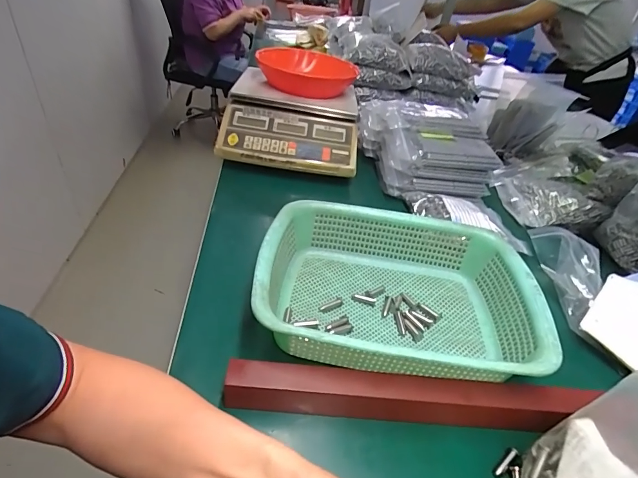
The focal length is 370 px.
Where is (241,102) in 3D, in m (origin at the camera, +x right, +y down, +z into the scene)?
(-0.140, -0.247, 0.671)

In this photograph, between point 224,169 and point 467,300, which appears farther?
point 224,169

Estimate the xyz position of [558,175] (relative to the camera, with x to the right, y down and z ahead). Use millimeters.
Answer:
(477, -127, 738)

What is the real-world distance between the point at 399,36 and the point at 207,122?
5.090ft

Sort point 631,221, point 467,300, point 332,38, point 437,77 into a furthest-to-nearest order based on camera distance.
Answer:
point 332,38, point 437,77, point 631,221, point 467,300

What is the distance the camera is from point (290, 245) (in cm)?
47.0

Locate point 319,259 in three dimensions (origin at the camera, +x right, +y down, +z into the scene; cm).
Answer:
(0.0, 2.7, 50.1)

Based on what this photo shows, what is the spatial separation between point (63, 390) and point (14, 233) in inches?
56.39

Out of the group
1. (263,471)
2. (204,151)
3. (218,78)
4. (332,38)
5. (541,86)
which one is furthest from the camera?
(204,151)

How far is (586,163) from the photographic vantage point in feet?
2.495

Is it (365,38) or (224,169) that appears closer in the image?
(224,169)

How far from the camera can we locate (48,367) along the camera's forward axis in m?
0.256

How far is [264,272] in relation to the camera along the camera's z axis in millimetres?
372

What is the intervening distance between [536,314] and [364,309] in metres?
0.182

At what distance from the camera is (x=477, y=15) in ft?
4.824

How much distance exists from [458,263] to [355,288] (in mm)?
147

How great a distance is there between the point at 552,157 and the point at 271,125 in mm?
607

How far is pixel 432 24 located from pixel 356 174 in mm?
1116

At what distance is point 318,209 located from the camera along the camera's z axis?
0.483 meters

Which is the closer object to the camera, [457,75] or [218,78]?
[457,75]

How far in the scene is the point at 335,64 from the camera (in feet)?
2.700

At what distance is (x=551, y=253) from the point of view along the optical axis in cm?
56.6

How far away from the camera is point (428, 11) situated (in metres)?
1.396
